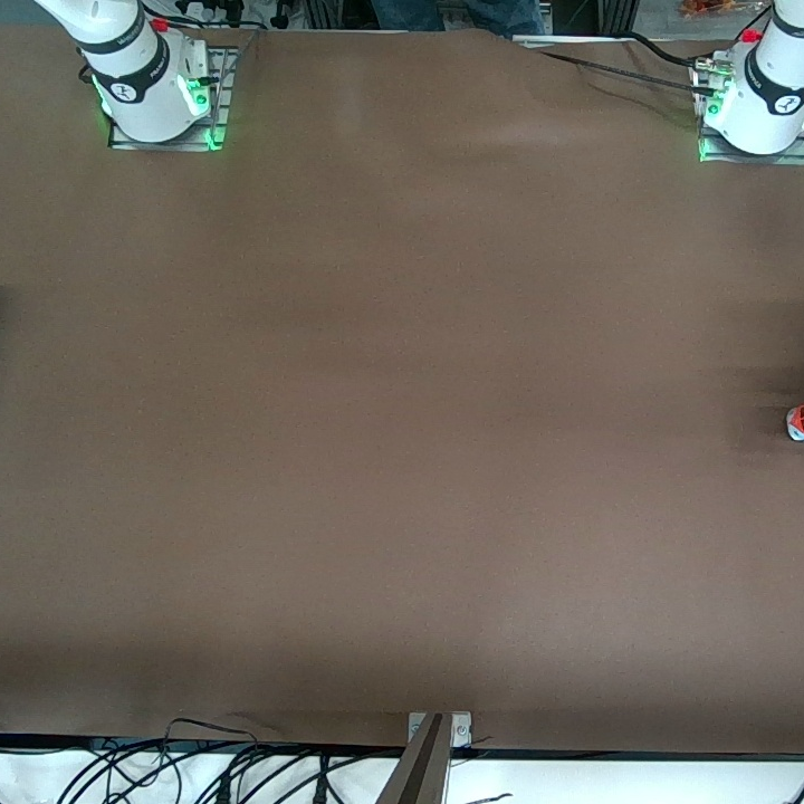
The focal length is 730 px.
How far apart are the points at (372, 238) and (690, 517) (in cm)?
65.8
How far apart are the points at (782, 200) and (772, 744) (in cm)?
83.3
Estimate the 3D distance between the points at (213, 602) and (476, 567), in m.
0.37
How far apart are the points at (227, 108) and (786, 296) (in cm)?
99.6
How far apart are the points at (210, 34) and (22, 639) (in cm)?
105.6
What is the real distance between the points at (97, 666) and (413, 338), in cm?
63.8
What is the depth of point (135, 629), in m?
1.00
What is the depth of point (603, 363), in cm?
112.2
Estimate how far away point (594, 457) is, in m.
1.08
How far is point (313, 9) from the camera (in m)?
2.08
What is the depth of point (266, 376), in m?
1.12
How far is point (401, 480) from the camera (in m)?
1.07
